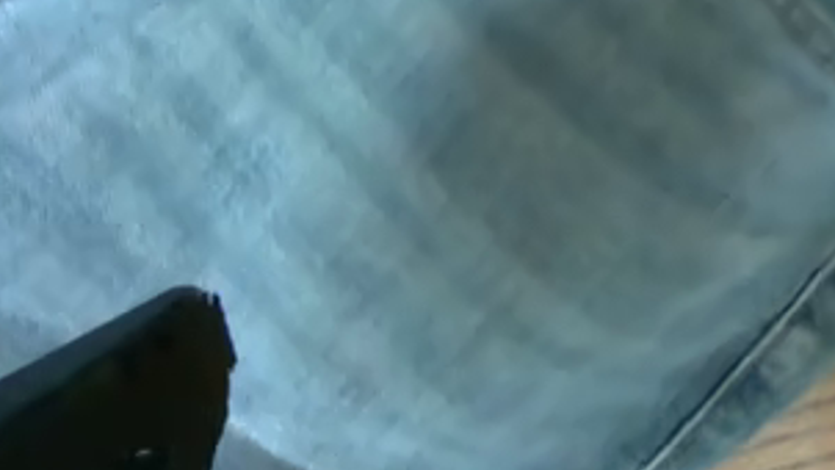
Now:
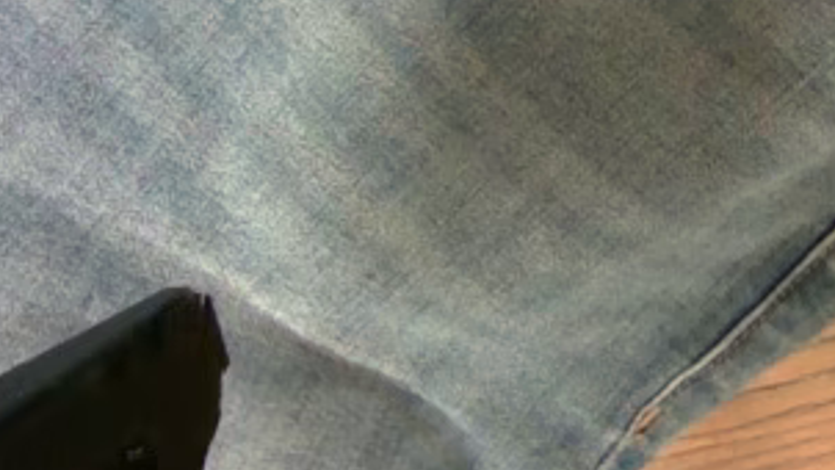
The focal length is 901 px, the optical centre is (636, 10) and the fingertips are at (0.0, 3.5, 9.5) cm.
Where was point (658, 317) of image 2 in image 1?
[608, 425]
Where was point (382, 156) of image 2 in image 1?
[356, 279]
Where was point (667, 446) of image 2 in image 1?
out of view
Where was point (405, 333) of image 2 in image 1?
[373, 448]
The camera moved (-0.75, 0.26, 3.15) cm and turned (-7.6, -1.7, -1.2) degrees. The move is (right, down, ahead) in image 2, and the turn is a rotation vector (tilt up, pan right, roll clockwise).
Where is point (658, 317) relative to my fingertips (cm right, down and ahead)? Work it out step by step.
In image 1: (608, 425)
Lens distortion: small, but the shift is too small to rely on once the turn is undone
Depth: about 22.4 cm
Right of the camera = (x - centre x) * depth / focal length = (658 - 636) * 22.4 / 901 = 0.5 cm
Down from the camera = (y - centre y) * depth / focal length = (317 - 10) * 22.4 / 901 = 7.6 cm
From the fingertips = (right, down, depth) - fingertips = (0.5, 7.6, 22.4) - (0.0, 3.5, 9.5) = (0.5, 4.1, 12.9) cm
Between the fingers? no
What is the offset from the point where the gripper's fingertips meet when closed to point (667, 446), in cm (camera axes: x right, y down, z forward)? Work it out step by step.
In image 1: out of view, so can't triangulate
Depth: about 23.4 cm
Right of the camera = (x - centre x) * depth / focal length = (667 - 636) * 23.4 / 901 = 0.8 cm
Down from the camera = (y - centre y) * depth / focal length = (446 - 10) * 23.4 / 901 = 11.3 cm
From the fingertips = (right, down, depth) - fingertips = (0.8, 11.3, 23.4) - (0.0, 3.5, 9.5) = (0.8, 7.8, 13.9) cm
Between the fingers? no
